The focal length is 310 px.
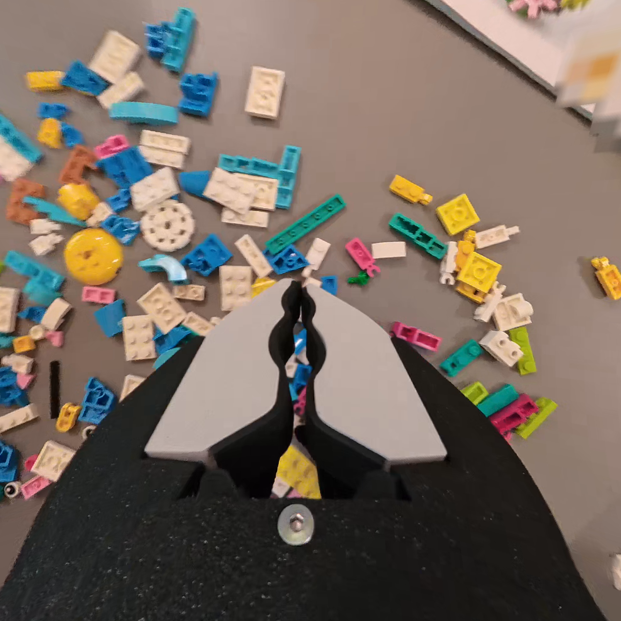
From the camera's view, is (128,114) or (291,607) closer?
(291,607)

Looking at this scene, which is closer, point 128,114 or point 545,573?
point 545,573

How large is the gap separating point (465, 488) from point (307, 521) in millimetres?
31

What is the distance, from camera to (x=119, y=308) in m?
0.167

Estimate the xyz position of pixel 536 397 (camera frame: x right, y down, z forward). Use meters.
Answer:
(0.119, 0.046, 0.170)

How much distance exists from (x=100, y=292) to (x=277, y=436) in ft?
0.494

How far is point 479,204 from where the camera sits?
0.170 m

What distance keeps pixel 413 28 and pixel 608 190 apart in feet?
0.441

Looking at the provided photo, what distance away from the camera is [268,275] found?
0.171 m

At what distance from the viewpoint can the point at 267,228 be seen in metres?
0.170

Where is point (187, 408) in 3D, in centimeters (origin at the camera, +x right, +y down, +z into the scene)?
(-2.9, 2.3, 7.1)

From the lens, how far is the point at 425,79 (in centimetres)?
16.9

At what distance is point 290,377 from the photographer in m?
0.168

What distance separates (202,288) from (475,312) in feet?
0.482

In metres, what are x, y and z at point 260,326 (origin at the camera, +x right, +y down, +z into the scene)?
(-0.016, 0.005, 0.098)

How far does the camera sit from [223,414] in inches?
2.77

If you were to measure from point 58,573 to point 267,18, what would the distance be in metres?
0.234

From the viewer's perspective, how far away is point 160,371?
81 mm

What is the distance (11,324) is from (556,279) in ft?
0.974

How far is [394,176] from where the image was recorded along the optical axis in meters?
0.170
